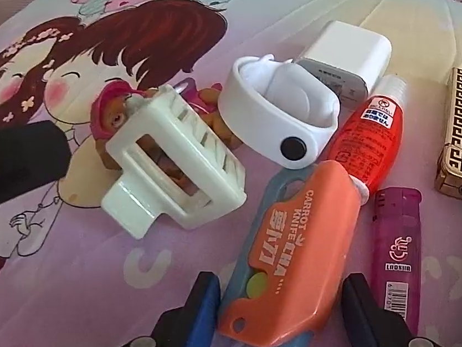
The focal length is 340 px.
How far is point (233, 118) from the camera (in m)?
0.130
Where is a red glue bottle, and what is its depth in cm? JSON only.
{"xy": [371, 138], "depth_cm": 14.1}
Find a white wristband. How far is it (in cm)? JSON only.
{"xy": [275, 110], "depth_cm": 12.1}
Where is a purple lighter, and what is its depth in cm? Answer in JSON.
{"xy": [396, 243], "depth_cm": 12.4}
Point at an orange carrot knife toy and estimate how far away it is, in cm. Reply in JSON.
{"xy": [298, 243], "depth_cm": 10.7}
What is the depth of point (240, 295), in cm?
10.5
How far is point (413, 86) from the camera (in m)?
0.176
